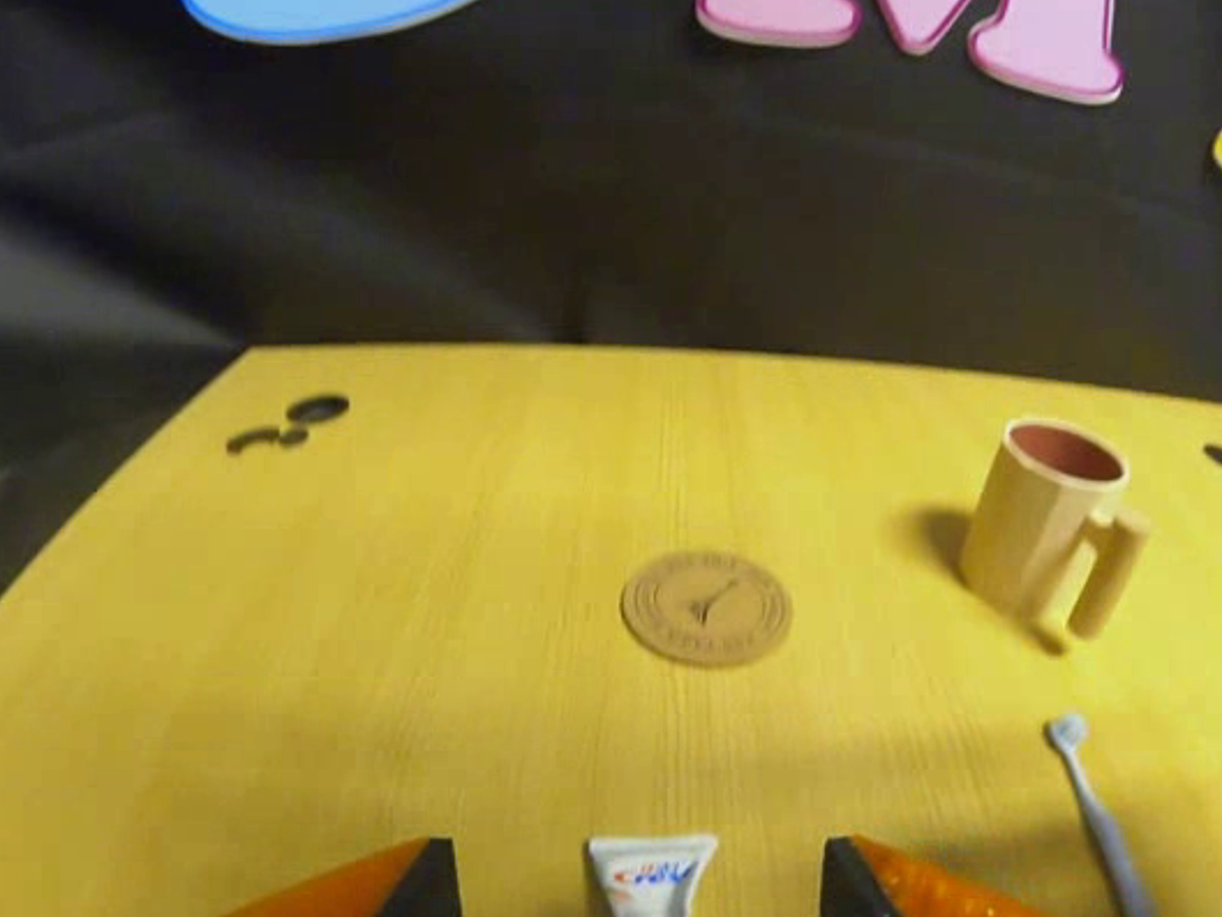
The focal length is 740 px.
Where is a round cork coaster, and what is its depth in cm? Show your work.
Pixel: (703, 608)
Edge pixels: (622, 609), (791, 609)
Span in the image = 791 - 622 = 169 px
Real span ≈ 9.3 cm
Distance from the camera = focal length * real span / span in the image = 740 * 9.3 / 169 = 40.7 cm
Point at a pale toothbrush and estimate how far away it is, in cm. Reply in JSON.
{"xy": [1103, 837], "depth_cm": 25.6}
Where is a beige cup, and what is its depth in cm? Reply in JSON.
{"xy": [1052, 500], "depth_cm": 33.7}
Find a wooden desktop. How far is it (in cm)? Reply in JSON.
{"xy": [331, 671], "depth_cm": 34.4}
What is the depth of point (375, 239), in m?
0.57
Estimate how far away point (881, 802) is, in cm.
29.4
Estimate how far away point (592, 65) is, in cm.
45.6
